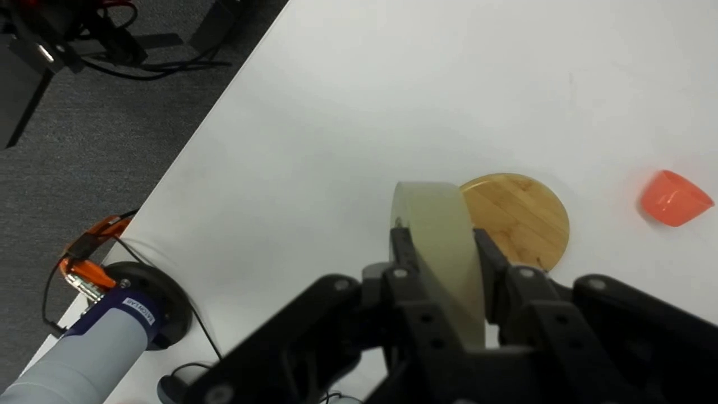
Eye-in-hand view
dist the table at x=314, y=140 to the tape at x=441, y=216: 34.3 cm
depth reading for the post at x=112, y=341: 53.1 cm
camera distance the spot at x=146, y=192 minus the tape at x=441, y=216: 125.3 cm
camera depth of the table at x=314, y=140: 49.2 cm
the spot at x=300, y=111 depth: 47.9 cm
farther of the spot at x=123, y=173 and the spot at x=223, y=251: The spot at x=123, y=173
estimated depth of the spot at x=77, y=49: 41.7 cm
